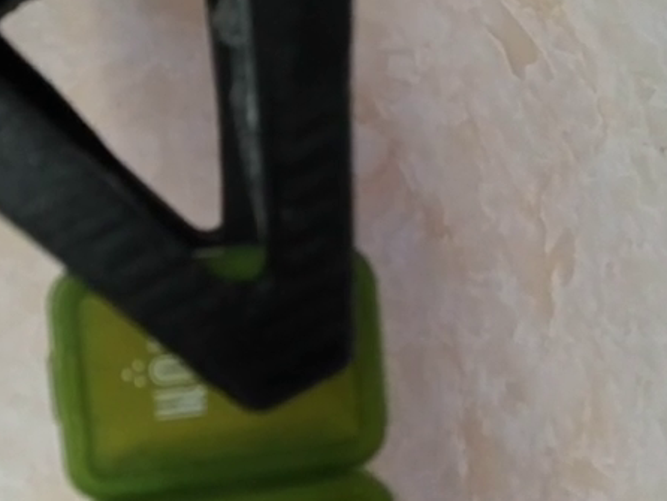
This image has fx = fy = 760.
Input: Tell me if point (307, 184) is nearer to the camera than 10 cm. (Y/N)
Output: Y
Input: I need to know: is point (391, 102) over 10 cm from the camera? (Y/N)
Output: Y
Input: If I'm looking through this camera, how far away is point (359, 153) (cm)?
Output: 30.5
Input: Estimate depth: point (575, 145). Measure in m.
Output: 0.373
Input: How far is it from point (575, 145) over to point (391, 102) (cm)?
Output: 11.1
